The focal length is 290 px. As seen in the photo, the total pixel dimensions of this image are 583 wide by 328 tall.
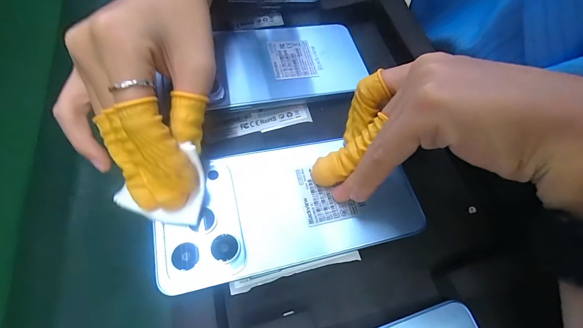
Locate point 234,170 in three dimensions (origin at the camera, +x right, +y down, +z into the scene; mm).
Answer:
(-37, 4, 190)

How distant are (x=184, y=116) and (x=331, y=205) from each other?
3.97 inches

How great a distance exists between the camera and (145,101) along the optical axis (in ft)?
0.432

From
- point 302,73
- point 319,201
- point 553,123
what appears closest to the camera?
point 553,123

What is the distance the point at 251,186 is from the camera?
0.188 metres

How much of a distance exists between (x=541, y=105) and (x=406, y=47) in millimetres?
174

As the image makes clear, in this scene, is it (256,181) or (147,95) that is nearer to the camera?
(147,95)

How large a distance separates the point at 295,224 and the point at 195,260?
0.060m

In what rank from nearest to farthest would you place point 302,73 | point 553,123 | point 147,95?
point 553,123 < point 147,95 < point 302,73

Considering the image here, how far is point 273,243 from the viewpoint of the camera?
17.3 cm

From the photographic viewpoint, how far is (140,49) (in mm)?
132

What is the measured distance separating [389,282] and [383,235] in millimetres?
31

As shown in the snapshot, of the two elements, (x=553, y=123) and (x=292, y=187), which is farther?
(x=292, y=187)

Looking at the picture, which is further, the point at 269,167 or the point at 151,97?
the point at 269,167

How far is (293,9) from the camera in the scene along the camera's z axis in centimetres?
26.7

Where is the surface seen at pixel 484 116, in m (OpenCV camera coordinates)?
(0.074, -0.018, 0.113)

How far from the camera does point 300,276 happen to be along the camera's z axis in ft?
0.584

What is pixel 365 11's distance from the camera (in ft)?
0.851

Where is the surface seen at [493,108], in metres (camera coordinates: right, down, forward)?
(0.077, -0.021, 0.112)

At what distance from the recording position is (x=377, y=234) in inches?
7.12

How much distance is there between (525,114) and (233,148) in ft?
0.553

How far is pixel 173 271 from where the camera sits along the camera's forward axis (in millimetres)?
155
